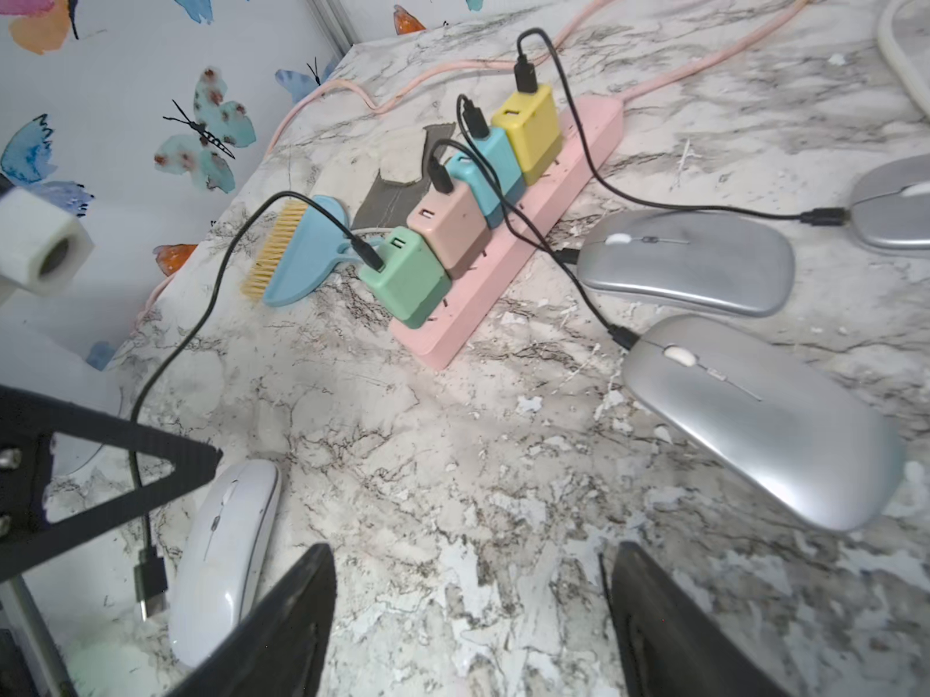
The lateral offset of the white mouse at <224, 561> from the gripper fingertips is 14.5 cm to the left.
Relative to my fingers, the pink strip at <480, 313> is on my right.
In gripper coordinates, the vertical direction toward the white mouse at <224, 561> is down.
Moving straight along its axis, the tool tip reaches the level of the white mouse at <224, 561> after 9.2 cm.
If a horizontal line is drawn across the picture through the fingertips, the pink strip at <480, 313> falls above it.
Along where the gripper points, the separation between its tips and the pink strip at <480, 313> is 18.7 cm.
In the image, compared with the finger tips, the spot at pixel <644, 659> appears lower.
